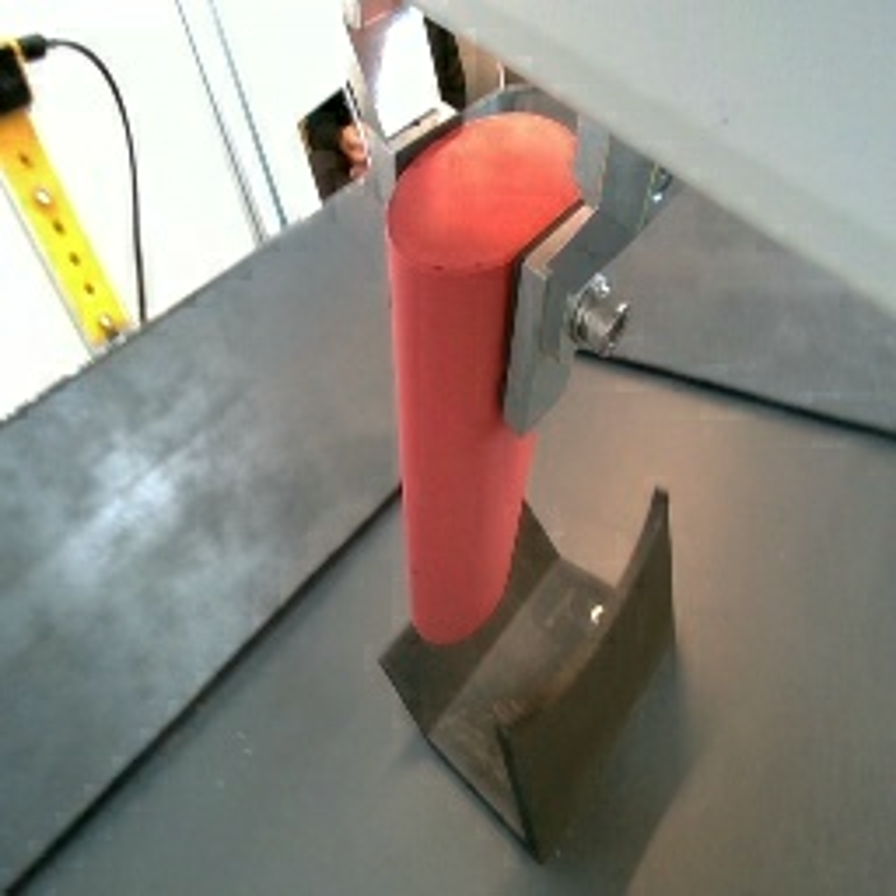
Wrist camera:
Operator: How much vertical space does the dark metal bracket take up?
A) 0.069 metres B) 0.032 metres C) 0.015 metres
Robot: A
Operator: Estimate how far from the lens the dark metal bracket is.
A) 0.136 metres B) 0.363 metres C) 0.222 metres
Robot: C
